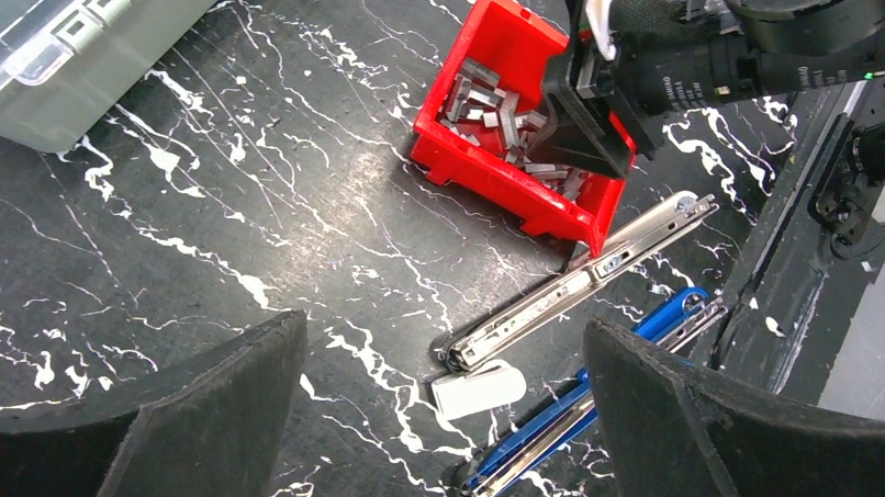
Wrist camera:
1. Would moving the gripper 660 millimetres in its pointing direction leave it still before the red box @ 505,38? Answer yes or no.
no
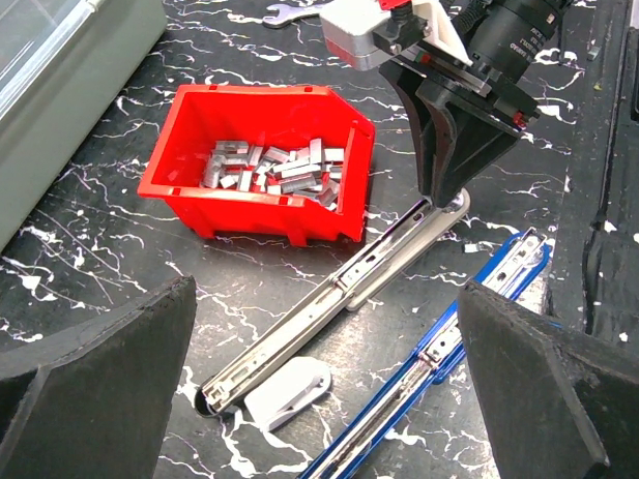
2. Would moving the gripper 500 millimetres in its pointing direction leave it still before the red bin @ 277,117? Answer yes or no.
no
